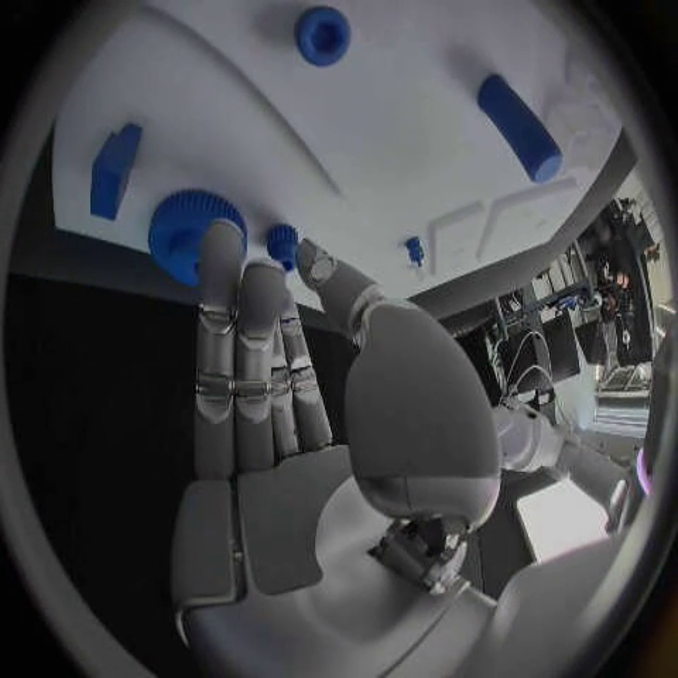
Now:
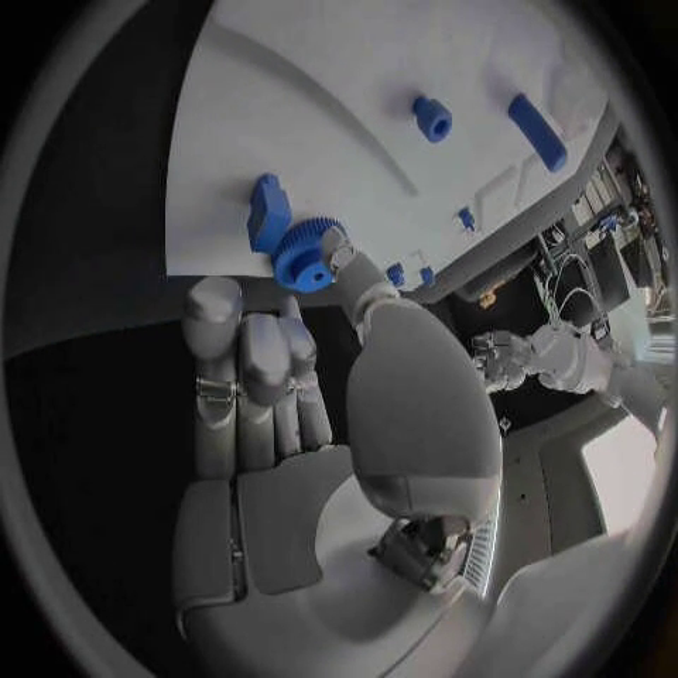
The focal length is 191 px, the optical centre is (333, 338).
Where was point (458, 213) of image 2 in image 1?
[404, 242]
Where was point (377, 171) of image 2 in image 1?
[279, 141]
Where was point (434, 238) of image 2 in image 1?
[373, 264]
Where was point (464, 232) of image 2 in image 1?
[410, 267]
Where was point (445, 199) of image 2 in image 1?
[387, 216]
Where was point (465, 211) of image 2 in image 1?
[414, 240]
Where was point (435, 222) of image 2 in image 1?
[374, 244]
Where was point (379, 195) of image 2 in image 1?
[285, 179]
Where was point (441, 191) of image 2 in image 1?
[380, 201]
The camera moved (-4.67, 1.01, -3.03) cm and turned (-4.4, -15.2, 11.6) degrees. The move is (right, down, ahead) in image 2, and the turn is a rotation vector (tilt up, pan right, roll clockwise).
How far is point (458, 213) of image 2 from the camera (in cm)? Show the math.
Match in image 1: (404, 242)
Lens distortion: too large to triangulate
Depth by eye ≈ 16.2 cm
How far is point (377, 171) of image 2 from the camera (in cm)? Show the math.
Match in image 1: (279, 141)
Lens distortion: too large to triangulate
Depth by eye ≈ 9.5 cm
